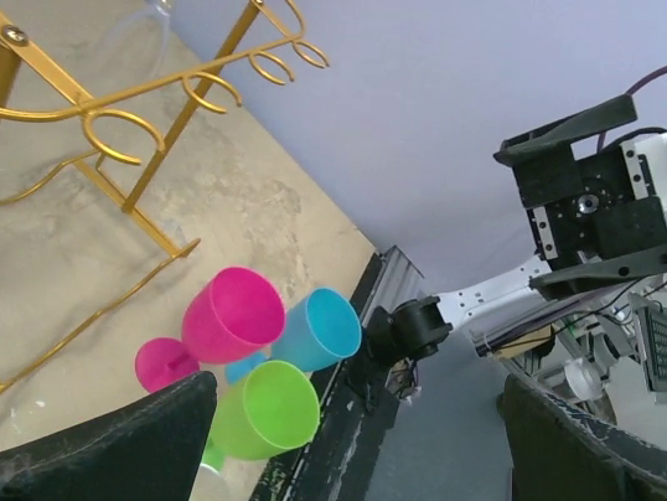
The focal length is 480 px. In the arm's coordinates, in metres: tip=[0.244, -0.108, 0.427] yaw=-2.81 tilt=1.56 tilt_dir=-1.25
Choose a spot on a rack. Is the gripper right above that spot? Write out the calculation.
Rack: pixel (15, 50)
Spot straight below the gripper: below the picture
Gap right in the picture ≈ -0.143 m
Gap up in the picture ≈ 0.146 m
Picture right, in the arm's axes = (cos(yaw), sin(yaw)) = (cos(-2.81), sin(-2.81)) = (-0.946, -0.326)
Picture up, in the arm's axes = (-sin(yaw), cos(yaw)) = (0.326, -0.946)
Move = gap right × picture right + gap up × picture up = -0.143 × (-0.946, -0.326) + 0.146 × (0.326, -0.946) = (0.183, -0.091) m
Goal = tip + move = (0.244, -0.108) + (0.183, -0.091) = (0.427, -0.199) m
Length of the move = √(0.183² + (-0.091)²) = 0.204 m
Lined up (within 0.02 m)? 0.204 ≥ 0.02, so no
